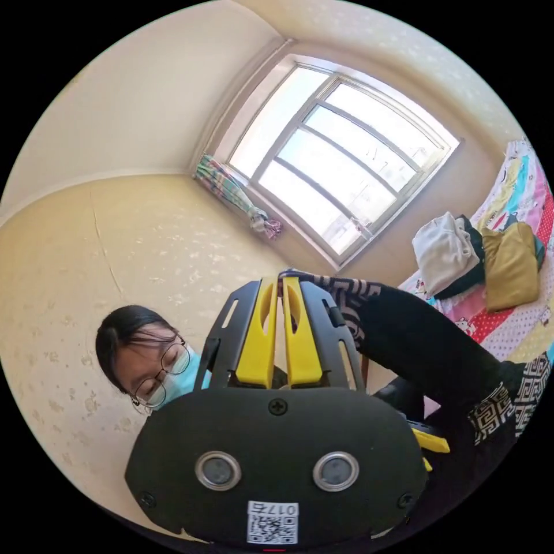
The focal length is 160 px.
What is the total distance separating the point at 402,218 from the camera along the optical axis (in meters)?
1.032

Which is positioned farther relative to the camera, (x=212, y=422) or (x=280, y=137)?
(x=280, y=137)

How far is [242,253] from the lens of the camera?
4.278 ft

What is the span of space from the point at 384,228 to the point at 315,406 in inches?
59.51

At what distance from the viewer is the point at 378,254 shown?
1.246 metres

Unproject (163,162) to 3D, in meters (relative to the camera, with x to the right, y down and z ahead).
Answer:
(-1.344, -1.410, 1.295)

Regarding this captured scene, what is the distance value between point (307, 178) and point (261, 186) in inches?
21.03

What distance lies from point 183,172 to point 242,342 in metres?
2.486

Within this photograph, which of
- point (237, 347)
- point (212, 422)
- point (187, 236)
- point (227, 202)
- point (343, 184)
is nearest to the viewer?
point (212, 422)

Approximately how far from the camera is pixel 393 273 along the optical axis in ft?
4.004

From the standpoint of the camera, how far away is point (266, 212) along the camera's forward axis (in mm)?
1567

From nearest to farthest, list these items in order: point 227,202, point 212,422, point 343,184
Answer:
point 212,422 → point 343,184 → point 227,202

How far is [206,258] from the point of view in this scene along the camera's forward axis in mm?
1030

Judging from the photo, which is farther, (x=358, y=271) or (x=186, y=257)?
(x=358, y=271)

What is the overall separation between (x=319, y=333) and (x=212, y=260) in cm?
109.3

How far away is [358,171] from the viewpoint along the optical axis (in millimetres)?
1166

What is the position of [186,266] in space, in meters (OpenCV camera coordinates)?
(-0.552, -0.096, 0.887)

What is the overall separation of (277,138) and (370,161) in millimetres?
1015

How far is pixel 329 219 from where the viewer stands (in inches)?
57.38

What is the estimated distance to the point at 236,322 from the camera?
0.080m

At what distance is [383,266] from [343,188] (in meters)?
0.812

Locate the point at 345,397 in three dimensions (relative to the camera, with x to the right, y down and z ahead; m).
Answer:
(0.024, 0.040, 0.045)

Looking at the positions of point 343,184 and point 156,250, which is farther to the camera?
point 343,184
